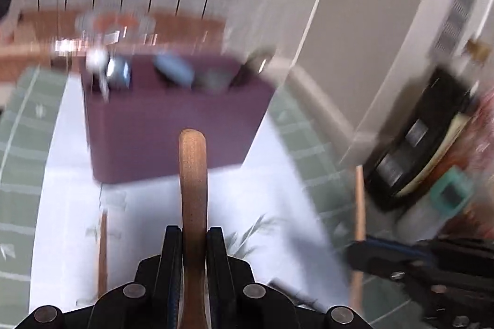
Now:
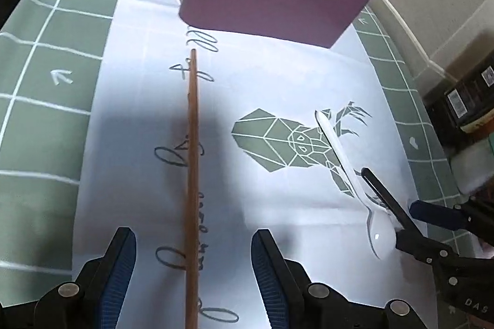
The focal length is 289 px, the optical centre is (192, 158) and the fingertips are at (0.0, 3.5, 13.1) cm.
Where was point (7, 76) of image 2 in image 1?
out of view
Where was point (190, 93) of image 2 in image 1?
[101, 257]
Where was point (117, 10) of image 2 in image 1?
[44, 183]
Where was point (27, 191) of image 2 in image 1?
out of view
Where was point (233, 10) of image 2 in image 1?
[137, 162]
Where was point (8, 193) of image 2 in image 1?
out of view
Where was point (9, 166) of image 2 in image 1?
out of view
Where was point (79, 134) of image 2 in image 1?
[25, 295]
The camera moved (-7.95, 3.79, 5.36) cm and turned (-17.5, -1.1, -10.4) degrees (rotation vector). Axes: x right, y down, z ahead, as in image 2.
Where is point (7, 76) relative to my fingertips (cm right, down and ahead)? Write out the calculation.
Match in image 1: out of view, so can't triangulate
Depth by eye ~ 14.5 cm
Right of the camera ~ -11.3 cm
Down from the camera ~ -5.0 cm
From the fingertips = (right, down, depth) - fingertips = (-11.3, -5.0, 14.5) - (0.0, 3.5, 13.1) = (-11.3, -8.5, 1.4) cm
Would the fingertips close on that exact spot? no
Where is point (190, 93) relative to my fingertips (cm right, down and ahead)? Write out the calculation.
Match in image 1: (101, 257)
Lens distortion: too large to triangulate
Depth by eye ~ 19.2 cm
Right of the camera = (x - centre x) * depth / focal length = (190 - 192) * 19.2 / 289 = -0.1 cm
Down from the camera = (y - centre y) * depth / focal length = (93 - 158) * 19.2 / 289 = -4.3 cm
From the fingertips = (right, down, depth) - fingertips = (-0.1, -4.3, 19.2) - (0.0, 3.5, 13.1) = (-0.1, -7.8, 6.1) cm
Would the fingertips close on that exact spot? no
